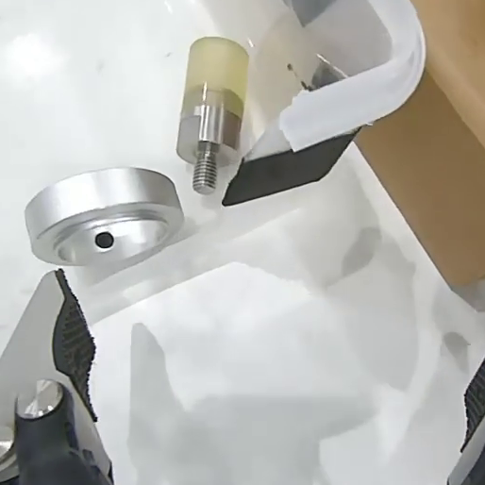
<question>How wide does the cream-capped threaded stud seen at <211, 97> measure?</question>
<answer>Best guess: 24 millimetres.</answer>
